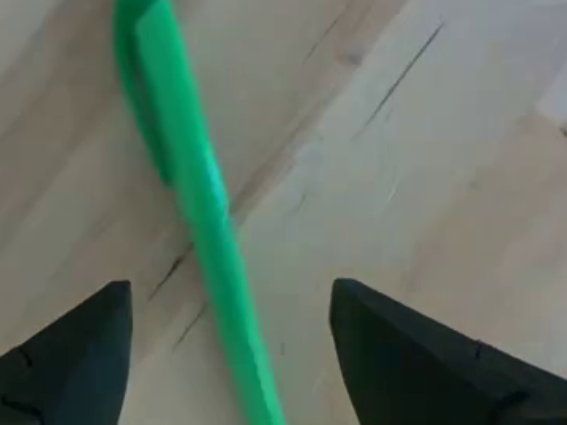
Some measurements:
<question>Estimate, in the real 3D scene, the distance from the surface at <75, 185> to the surface at <7, 94>. Give it in millimeters.</question>
<answer>I'd say 29 mm.</answer>
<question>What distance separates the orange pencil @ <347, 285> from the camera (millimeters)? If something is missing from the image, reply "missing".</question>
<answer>missing</answer>
<question>Is a green marker visible? Answer yes or no.</question>
<answer>Yes.</answer>
<question>What is the depth value of the surface at <2, 337> (millimeters)?</question>
<answer>Its depth is about 117 mm.</answer>
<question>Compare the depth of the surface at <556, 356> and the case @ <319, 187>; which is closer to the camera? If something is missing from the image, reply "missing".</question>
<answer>missing</answer>
